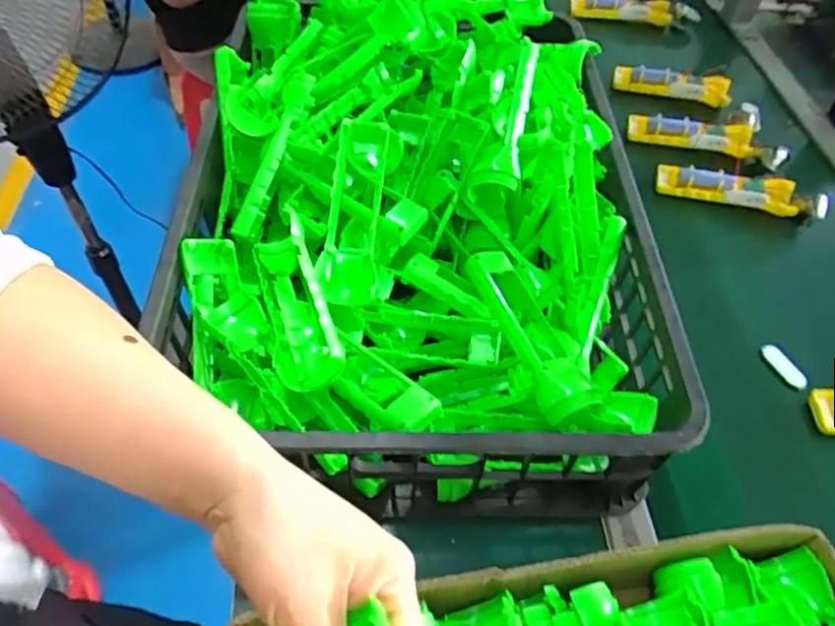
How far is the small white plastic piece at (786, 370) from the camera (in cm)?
60.4
